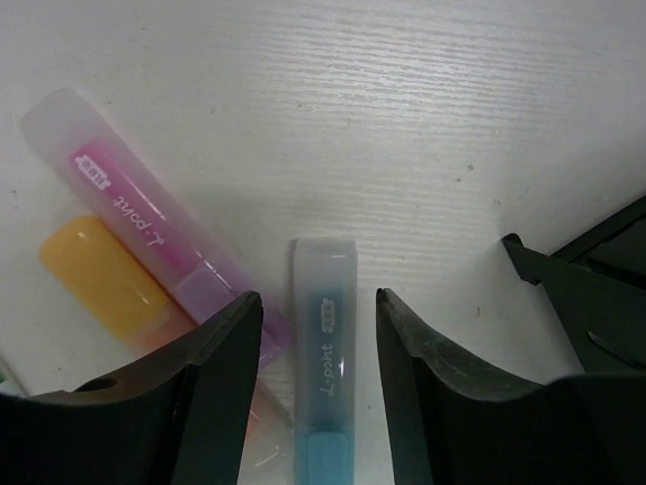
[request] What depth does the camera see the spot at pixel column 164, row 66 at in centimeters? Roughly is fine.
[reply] 16
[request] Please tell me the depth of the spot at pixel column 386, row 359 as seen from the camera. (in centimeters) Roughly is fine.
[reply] 12
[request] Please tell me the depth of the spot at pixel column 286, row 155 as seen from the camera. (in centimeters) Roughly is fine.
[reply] 16
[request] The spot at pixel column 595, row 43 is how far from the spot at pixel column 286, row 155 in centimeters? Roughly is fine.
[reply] 13
